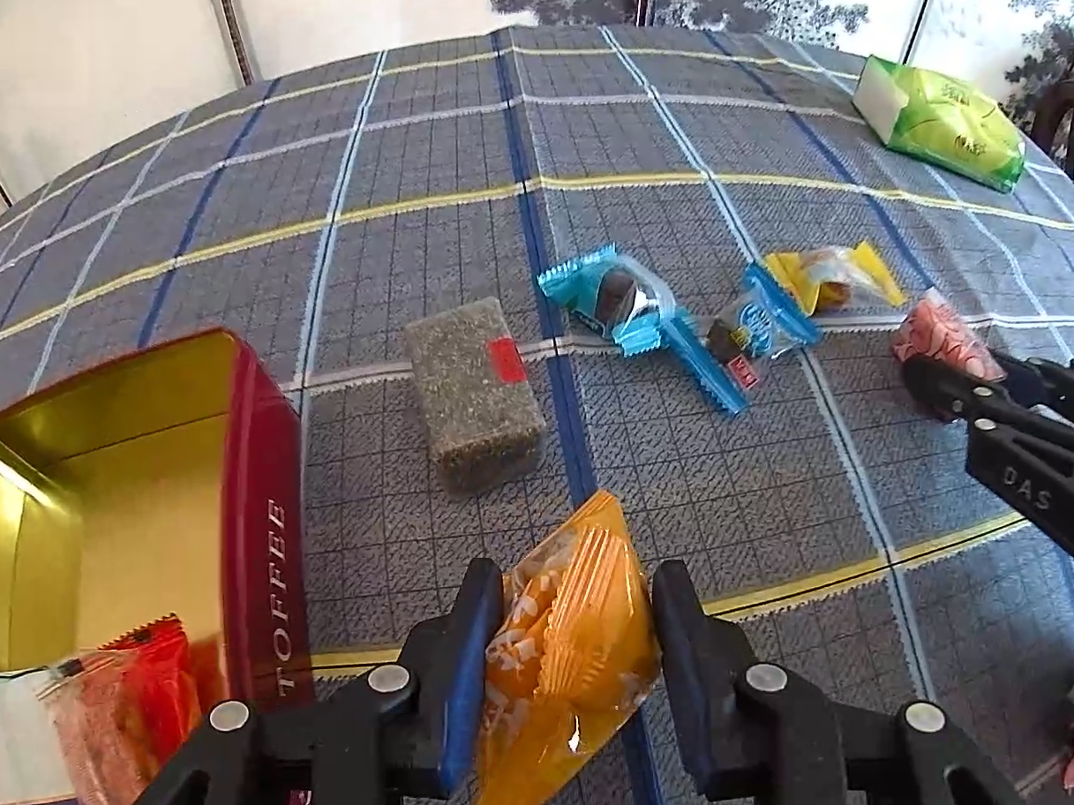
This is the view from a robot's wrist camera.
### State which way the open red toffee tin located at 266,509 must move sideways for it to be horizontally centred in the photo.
right

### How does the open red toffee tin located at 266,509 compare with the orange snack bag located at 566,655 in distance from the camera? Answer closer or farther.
farther

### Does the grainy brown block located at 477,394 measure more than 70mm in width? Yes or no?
no

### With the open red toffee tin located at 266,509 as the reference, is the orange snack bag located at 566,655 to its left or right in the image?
right

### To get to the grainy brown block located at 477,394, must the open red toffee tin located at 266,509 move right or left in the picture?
right

